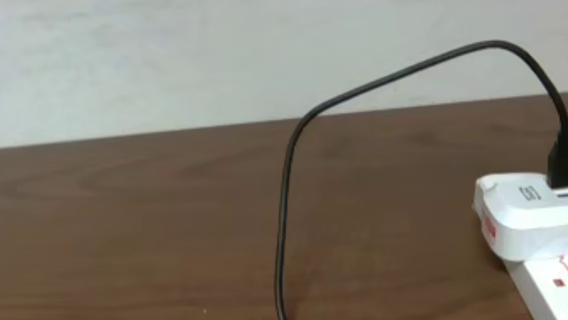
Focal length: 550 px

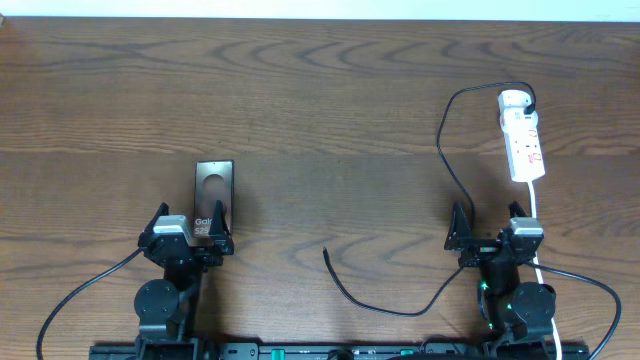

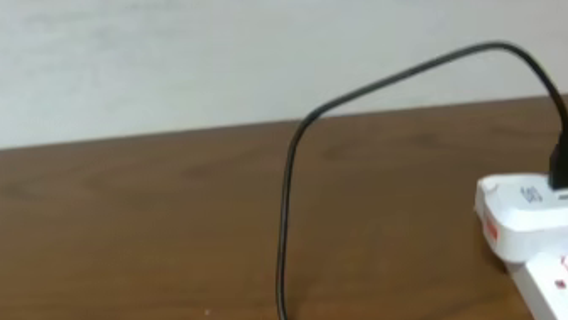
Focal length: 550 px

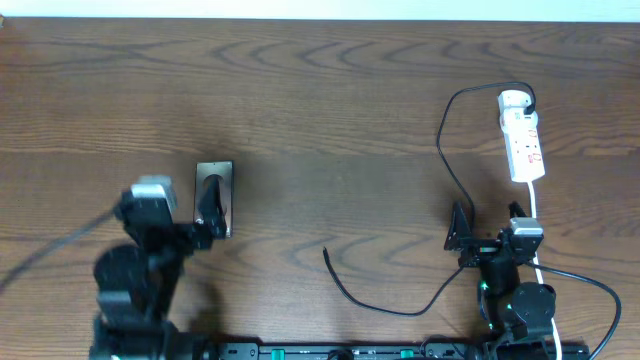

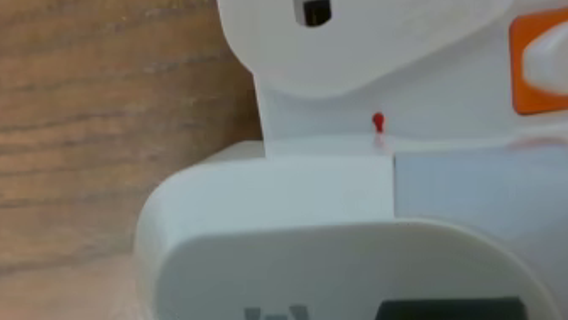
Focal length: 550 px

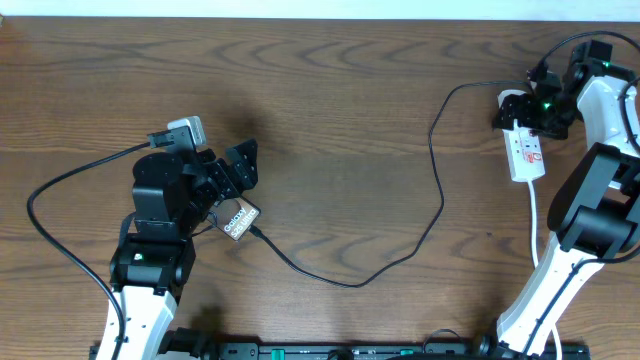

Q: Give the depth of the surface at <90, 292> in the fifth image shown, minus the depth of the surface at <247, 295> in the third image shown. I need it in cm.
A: -22.1
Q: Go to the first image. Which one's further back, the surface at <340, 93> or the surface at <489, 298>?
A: surface at <340, 93>
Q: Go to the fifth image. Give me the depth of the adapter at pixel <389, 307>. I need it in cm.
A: 6.5
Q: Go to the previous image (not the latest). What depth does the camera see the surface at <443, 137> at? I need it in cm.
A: 9.1
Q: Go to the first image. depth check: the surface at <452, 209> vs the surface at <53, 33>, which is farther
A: surface at <53, 33>
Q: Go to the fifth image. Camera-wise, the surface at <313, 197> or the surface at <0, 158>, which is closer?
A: surface at <313, 197>
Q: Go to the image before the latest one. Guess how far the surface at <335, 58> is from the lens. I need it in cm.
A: 9.0
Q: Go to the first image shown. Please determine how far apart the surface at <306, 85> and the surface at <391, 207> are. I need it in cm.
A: 21.6
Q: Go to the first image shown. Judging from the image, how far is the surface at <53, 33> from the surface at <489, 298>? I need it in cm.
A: 50.1
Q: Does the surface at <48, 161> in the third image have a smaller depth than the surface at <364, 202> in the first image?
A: No.
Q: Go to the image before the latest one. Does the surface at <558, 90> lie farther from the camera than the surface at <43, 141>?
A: No.
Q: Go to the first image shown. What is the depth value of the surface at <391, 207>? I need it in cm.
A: 44.5
